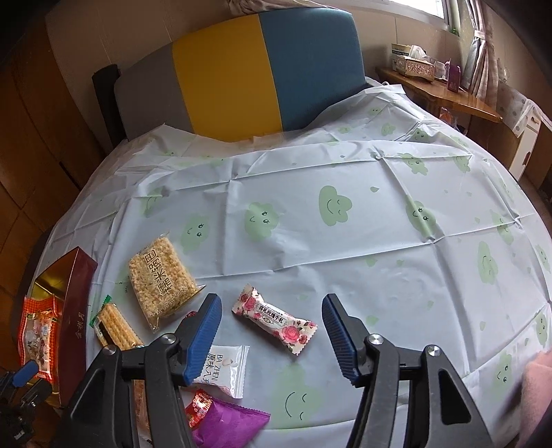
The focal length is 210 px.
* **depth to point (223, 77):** 61.8 cm
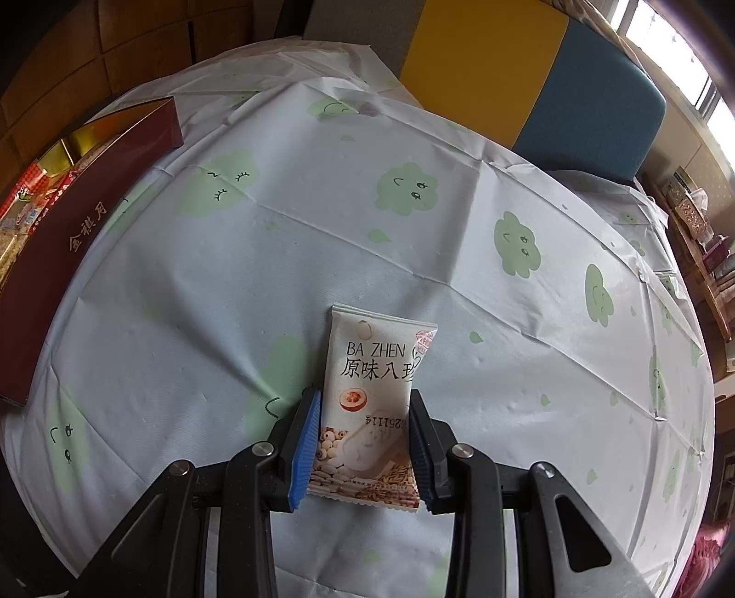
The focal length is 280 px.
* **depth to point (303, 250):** 15.0 cm
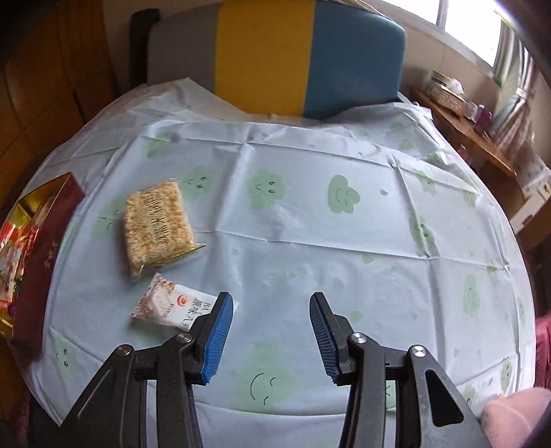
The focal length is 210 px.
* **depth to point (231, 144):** 29.8 cm
